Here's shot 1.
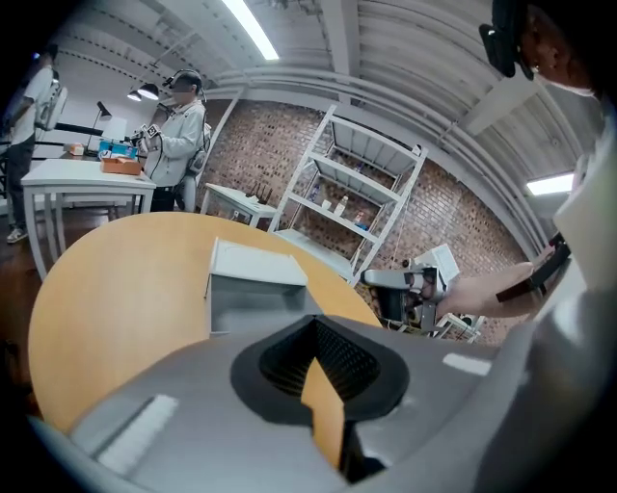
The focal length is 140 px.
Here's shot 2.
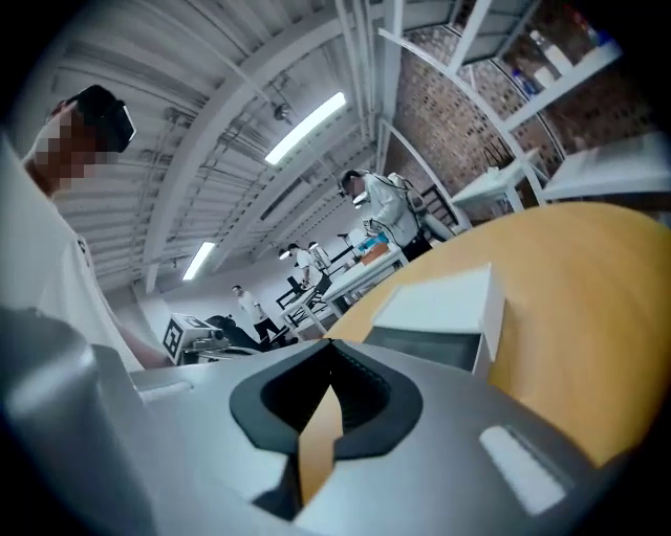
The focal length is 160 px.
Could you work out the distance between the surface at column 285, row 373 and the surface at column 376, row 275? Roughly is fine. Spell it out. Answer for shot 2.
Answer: One thousand three hundred fourteen millimetres.
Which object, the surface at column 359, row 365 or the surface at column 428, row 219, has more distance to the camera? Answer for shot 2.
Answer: The surface at column 428, row 219.
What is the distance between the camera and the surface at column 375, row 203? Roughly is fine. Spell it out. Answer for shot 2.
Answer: One thousand three hundred sixteen millimetres.
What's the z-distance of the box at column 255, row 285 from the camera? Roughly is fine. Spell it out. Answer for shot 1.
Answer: Three hundred fifty-three millimetres.
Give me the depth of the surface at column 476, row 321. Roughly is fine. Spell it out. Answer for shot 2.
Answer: One hundred eighty-two millimetres.
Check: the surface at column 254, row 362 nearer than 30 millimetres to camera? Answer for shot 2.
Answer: Nope.
